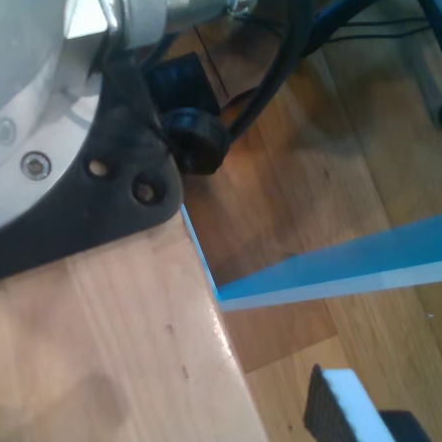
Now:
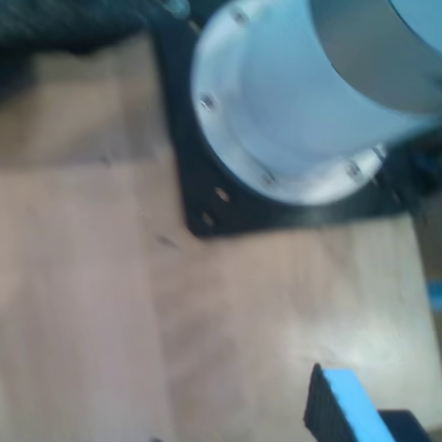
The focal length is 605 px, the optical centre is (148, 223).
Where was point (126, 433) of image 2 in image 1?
out of view
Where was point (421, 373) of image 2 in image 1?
out of view
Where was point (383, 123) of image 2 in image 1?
moved
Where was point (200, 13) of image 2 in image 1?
out of view
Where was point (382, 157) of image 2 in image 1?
moved
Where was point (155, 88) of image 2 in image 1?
out of view
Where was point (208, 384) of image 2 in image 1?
out of view
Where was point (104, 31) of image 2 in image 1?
out of view
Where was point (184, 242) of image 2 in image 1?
out of view
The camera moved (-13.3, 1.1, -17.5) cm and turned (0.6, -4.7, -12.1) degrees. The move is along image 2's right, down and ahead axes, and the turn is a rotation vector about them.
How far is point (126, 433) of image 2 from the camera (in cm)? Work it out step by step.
Same point in image 1: out of view, so can't triangulate
Depth by eye ≈ 31.8 cm
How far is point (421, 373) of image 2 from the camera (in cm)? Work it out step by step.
Same point in image 1: out of view, so can't triangulate
Depth by eye ≈ 36.2 cm
